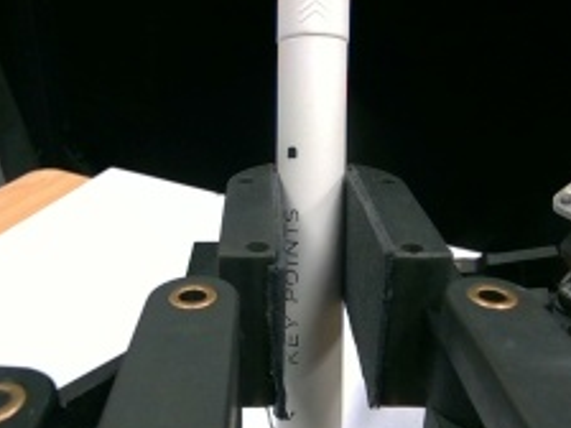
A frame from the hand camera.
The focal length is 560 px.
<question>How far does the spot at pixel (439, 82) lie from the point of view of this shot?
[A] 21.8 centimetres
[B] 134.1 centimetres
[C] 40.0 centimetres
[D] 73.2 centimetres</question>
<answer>[D] 73.2 centimetres</answer>
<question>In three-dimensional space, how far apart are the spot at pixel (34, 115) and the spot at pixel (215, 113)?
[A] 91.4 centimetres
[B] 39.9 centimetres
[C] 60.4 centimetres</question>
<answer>[C] 60.4 centimetres</answer>
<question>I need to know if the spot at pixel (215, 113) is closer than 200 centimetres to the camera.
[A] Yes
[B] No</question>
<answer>[A] Yes</answer>
